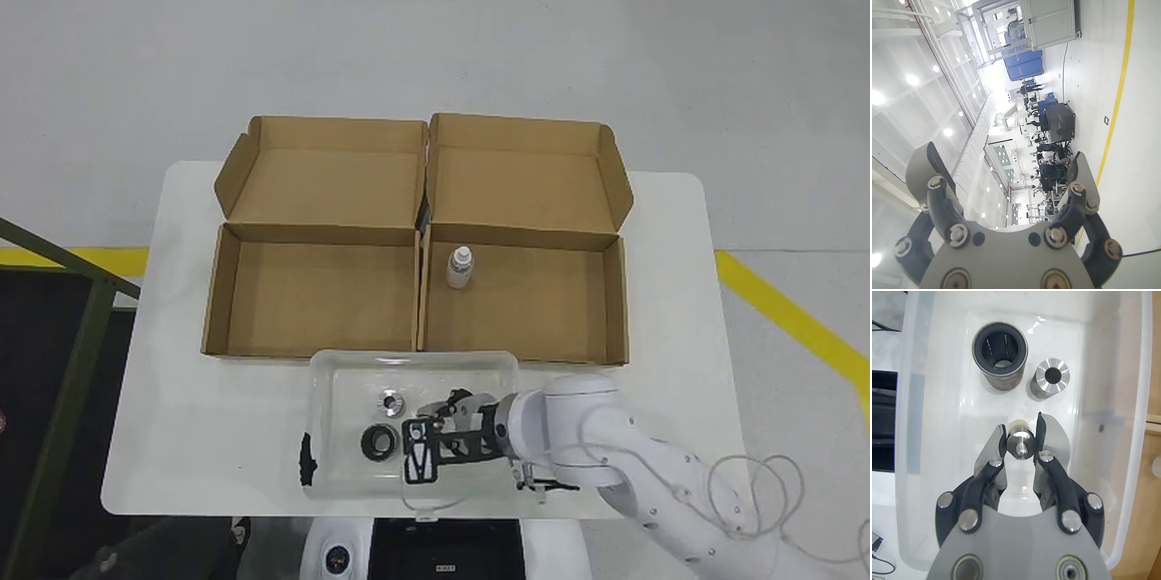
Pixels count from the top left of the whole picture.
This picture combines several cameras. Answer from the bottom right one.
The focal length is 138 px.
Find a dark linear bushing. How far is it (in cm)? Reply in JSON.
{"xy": [999, 362], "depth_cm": 18.9}
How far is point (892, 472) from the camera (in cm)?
40.8
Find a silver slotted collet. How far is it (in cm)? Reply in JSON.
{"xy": [1049, 378], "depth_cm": 15.3}
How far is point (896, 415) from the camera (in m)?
0.092
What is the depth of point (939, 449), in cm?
19.3
